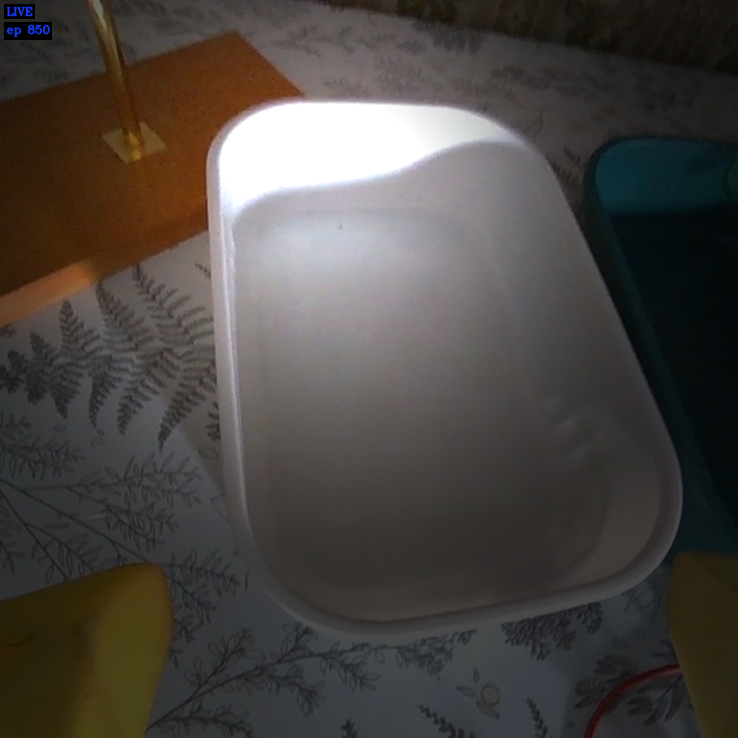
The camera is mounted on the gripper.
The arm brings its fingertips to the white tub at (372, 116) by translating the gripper 2.0 centimeters left, 5.6 centimeters up and 25.6 centimeters forward.
